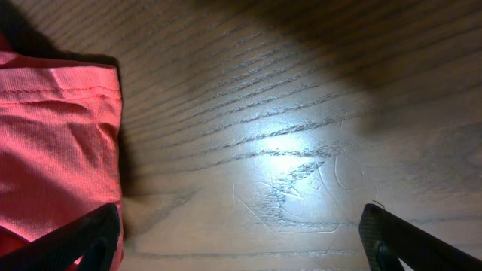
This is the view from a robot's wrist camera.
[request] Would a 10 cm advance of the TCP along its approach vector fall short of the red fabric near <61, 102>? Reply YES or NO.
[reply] NO
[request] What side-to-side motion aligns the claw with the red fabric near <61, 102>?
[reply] Around 4.0 in left.
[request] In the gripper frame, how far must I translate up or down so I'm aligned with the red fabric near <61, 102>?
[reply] The gripper should go 1.2 in up.
